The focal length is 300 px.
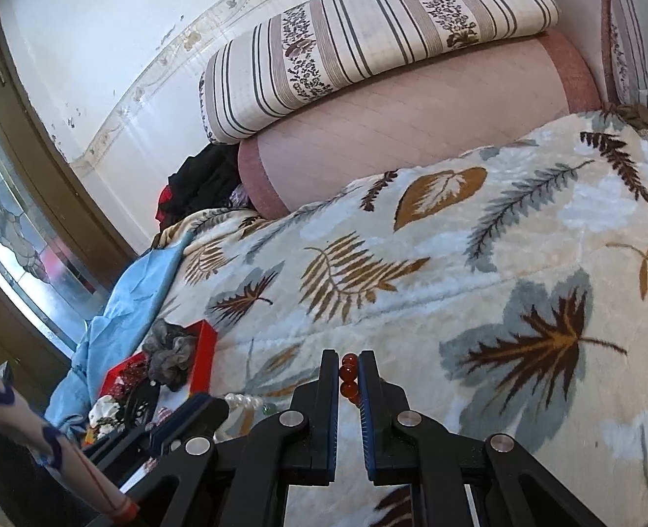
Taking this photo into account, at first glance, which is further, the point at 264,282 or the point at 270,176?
the point at 270,176

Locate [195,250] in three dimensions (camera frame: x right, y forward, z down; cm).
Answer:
(-30.6, 67.4, -3.4)

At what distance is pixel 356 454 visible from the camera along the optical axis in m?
0.191

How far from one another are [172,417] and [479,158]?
511mm

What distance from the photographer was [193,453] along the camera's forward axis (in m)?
0.061

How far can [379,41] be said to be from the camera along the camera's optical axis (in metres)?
0.395

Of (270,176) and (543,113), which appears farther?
(270,176)

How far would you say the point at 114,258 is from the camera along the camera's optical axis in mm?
1134

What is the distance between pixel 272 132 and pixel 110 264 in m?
1.039

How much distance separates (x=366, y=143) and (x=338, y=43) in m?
0.202

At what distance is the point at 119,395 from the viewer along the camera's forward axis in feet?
1.101

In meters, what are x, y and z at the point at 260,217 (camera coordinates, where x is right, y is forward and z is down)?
(-0.152, 0.706, -0.111)

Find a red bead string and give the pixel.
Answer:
[349,379]

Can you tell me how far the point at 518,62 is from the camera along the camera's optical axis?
14.35 inches

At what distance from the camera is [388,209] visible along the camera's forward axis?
1.373 feet

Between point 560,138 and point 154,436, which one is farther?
point 560,138

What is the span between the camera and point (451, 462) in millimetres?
55

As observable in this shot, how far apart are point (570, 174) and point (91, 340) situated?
975 millimetres
